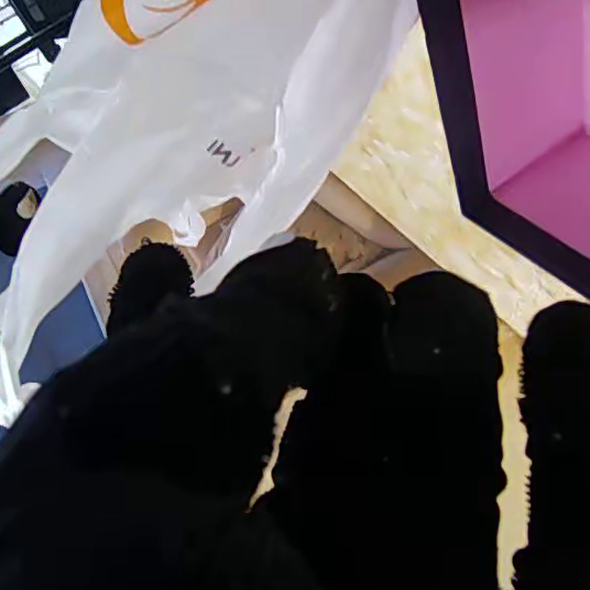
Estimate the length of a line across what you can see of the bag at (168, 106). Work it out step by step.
Physical size ≈ 10.9 cm
Endpoints: (68, 34), (305, 206)
Size in pixels = sqrt((305 - 68)^2 + (206 - 34)^2) = 293 px
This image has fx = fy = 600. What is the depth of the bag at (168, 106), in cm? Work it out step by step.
Distance = focal length * physical size / size in pixels = 600 * 10.9 / 293 = 22.3 cm
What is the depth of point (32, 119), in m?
0.239
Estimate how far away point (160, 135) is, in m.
0.226
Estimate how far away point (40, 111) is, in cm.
23.6
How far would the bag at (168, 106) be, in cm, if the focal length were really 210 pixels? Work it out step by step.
Distance = focal length * physical size / size in pixels = 210 * 10.9 / 293 = 7.8 cm
